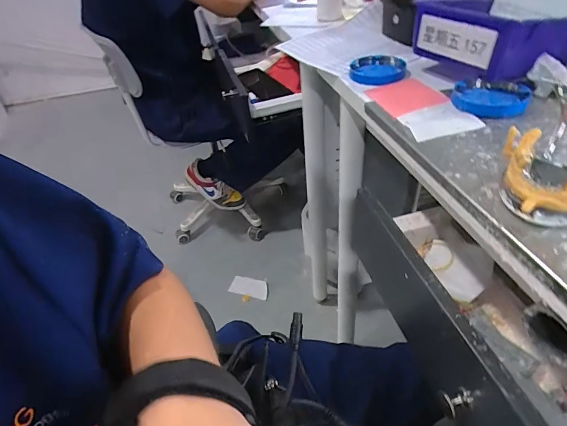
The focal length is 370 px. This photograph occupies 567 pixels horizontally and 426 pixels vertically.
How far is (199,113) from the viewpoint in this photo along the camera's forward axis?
109.3cm

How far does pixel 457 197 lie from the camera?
327 millimetres

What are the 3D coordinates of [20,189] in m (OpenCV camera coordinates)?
(-0.148, -0.013, 0.205)

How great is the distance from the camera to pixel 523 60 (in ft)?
1.401

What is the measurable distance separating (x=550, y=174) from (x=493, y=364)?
0.161 metres

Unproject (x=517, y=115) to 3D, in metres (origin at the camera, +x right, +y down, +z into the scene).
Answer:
(0.255, -0.106, 0.400)

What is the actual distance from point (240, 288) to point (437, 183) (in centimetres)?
106.4

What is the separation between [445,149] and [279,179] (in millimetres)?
1309

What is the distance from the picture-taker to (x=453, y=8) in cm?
53.2

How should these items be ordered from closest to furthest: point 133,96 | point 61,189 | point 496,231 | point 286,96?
point 61,189 < point 496,231 < point 286,96 < point 133,96

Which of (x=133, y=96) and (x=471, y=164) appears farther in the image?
(x=133, y=96)

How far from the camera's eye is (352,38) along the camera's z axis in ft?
2.298

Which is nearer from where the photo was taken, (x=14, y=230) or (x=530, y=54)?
(x=14, y=230)

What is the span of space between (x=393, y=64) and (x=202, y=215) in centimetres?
115.6

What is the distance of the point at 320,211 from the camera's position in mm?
1103

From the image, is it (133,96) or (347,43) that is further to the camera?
(133,96)

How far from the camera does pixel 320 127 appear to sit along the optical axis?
84.9cm

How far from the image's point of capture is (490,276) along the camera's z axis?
419mm

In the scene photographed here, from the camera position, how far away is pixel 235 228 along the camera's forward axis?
153.5 cm

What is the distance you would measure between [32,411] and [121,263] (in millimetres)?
102

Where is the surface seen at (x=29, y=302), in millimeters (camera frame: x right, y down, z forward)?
(-129, 46, 186)

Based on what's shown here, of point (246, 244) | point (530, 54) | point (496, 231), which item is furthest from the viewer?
point (246, 244)

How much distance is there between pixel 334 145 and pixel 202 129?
1.599 ft
